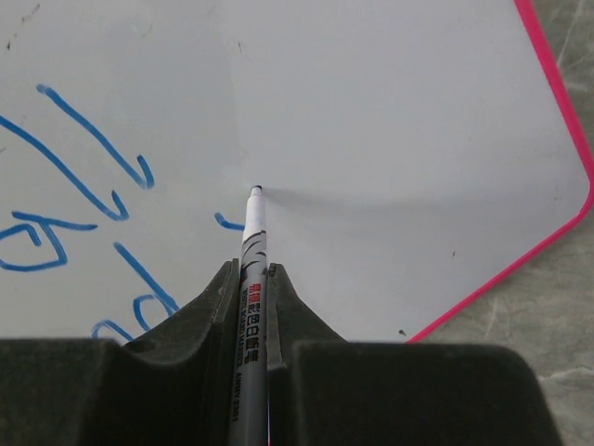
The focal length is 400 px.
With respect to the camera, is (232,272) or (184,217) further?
(184,217)

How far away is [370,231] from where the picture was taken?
0.729 feet

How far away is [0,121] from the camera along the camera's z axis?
15.4 cm

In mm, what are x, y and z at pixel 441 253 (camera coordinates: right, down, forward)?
(85, 18, 244)

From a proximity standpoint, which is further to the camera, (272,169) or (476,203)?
(476,203)

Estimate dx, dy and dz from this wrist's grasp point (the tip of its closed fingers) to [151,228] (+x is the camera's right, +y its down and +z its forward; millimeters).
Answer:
(-55, -16, 43)

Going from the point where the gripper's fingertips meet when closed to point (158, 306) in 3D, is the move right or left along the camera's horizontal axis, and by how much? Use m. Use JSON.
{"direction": "left", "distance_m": 0.059}

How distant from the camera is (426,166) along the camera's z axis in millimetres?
204

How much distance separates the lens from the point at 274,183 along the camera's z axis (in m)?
0.193

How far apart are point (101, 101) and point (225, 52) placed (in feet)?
0.181

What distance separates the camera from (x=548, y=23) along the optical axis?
0.306 meters

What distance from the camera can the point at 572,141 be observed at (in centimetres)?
22.0

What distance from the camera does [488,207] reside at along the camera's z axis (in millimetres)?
230

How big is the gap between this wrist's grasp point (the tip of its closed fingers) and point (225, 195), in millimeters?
55

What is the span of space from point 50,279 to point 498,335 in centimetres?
27.5

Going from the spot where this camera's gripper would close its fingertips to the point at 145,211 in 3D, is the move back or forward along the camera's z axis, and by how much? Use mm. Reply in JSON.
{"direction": "forward", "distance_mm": 38}

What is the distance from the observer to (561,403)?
0.850ft

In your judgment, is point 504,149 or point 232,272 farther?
point 504,149

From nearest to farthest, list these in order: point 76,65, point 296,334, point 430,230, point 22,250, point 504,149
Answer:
point 296,334 < point 76,65 < point 22,250 < point 504,149 < point 430,230

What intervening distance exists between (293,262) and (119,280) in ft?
0.301

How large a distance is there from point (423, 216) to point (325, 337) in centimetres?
15.8

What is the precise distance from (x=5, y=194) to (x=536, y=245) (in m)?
0.292

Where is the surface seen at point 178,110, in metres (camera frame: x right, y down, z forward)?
(-0.050, -0.048, 0.168)

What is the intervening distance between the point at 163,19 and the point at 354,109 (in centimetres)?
8.6

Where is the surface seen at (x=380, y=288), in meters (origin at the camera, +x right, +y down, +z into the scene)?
(0.049, 0.039, 0.245)

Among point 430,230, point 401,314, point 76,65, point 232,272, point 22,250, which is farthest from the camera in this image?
point 401,314

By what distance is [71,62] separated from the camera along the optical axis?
0.150 meters
